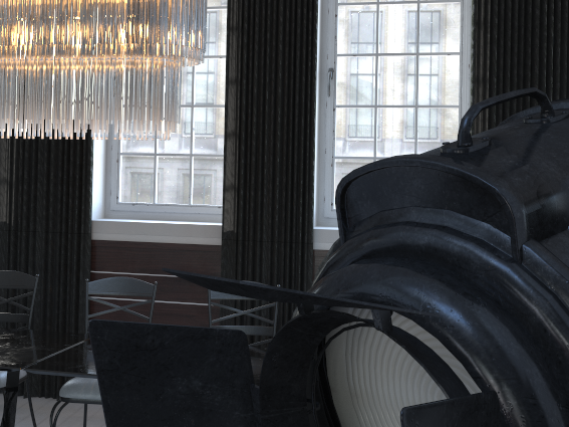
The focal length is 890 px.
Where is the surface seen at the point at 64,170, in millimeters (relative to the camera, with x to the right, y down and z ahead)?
(-1486, -290, 5918)

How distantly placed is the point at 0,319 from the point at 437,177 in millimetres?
4777

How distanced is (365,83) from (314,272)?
1.32 m

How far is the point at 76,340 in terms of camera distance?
4381 millimetres

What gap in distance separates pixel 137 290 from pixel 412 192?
4.39 metres

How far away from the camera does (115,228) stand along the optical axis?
596cm

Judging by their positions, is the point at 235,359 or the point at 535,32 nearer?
the point at 235,359

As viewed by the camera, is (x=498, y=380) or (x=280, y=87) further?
(x=280, y=87)

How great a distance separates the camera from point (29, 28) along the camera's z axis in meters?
3.88

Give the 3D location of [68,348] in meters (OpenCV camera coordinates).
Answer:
(-1.02, 0.64, 4.18)

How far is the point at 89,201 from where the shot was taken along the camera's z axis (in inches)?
233

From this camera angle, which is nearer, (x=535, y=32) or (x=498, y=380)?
(x=498, y=380)

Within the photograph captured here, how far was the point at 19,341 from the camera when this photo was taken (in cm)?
429

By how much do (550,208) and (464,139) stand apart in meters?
0.08

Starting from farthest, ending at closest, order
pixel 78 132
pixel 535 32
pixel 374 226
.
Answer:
pixel 535 32
pixel 78 132
pixel 374 226

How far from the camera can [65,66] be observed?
392cm

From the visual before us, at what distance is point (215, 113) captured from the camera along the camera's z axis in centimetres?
618

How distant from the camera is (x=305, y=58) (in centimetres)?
561

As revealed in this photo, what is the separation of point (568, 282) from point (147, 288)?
175 inches

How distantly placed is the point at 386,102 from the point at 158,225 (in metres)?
1.73

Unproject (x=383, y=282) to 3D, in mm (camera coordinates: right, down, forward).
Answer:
(64, 44, 587)

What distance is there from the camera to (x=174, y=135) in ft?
20.5

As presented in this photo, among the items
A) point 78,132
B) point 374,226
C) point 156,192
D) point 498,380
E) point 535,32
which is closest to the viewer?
point 498,380
